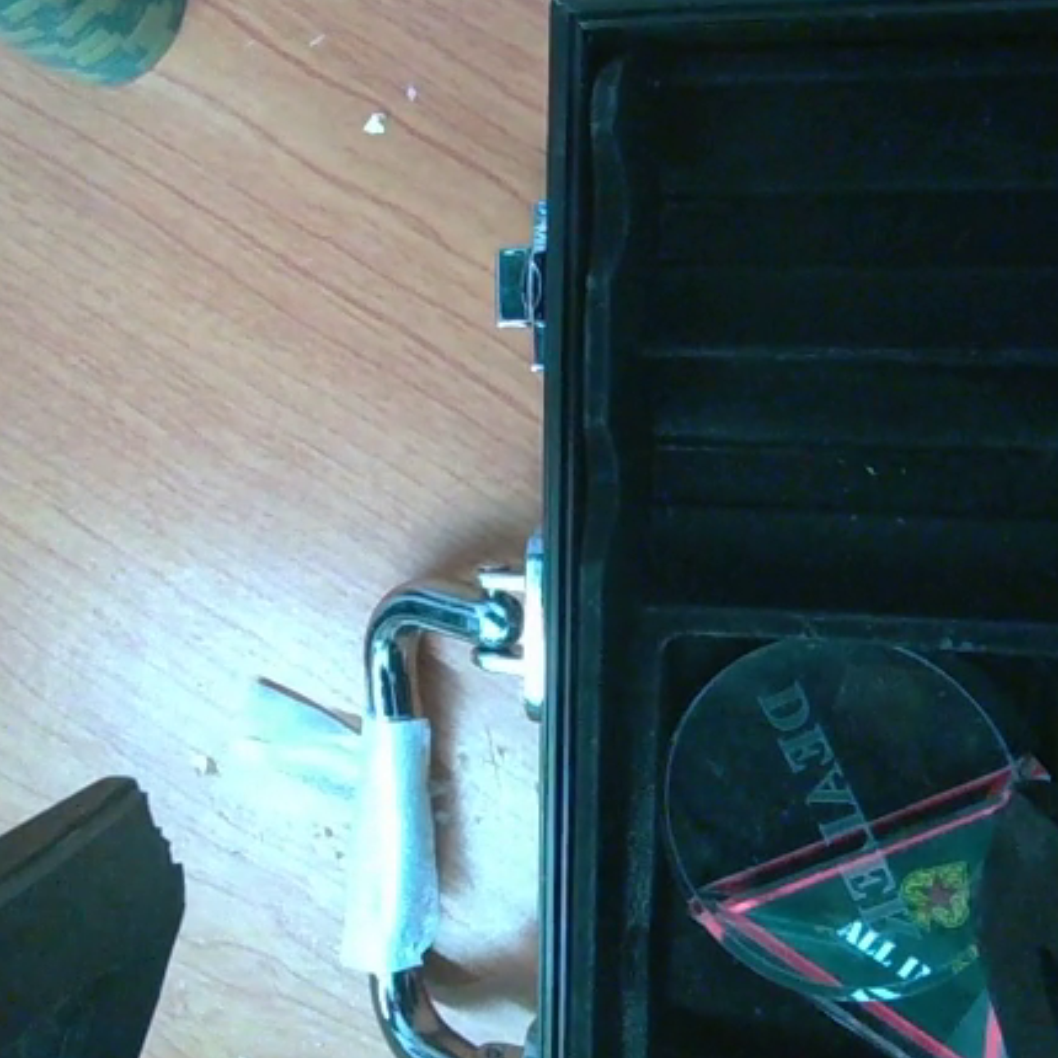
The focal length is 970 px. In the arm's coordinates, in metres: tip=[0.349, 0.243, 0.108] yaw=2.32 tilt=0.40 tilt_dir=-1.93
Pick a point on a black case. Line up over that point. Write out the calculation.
Black case: pixel (943, 279)
Spot straight below the gripper: (647, 656)
Gap right in the image ≈ 0.049 m
Gap up in the image ≈ 0.063 m
Image right, in the arm's axes = (cos(yaw), sin(yaw)) = (cos(2.32), sin(2.32)) = (-0.681, 0.732)
Image up, in the arm's axes = (-sin(yaw), cos(yaw)) = (-0.732, -0.681)
Move = gap right * image right + gap up * image up = 0.049 * (-0.681, 0.732) + 0.063 * (-0.732, -0.681) = (-0.079, -0.007) m
New position = tip + move = (0.349, 0.243) + (-0.079, -0.007) = (0.270, 0.236) m
Distance to move = sqrt((-0.079)^2 + (-0.007)^2) = 0.079 m
Lined up before moving (within 0.02 m)? 0.079 >= 0.02, so no
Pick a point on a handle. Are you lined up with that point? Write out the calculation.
Handle: pixel (485, 613)
Spot straight below the gripper: (647, 656)
Gap right in the image ≈ -0.028 m
Gap up in the image ≈ 0.005 m
Image right, in the arm's axes = (cos(yaw), sin(yaw)) = (cos(2.32), sin(2.32)) = (-0.681, 0.732)
Image up, in the arm's axes = (-sin(yaw), cos(yaw)) = (-0.732, -0.681)
Move = gap right * image right + gap up * image up = -0.028 * (-0.681, 0.732) + 0.005 * (-0.732, -0.681) = (0.015, -0.024) m
New position = tip + move = (0.349, 0.243) + (0.015, -0.024) = (0.364, 0.219) m
Distance to move = sqrt(0.015^2 + (-0.024)^2) = 0.028 m
Lined up (within 0.02 m)? 0.028 >= 0.02, so no
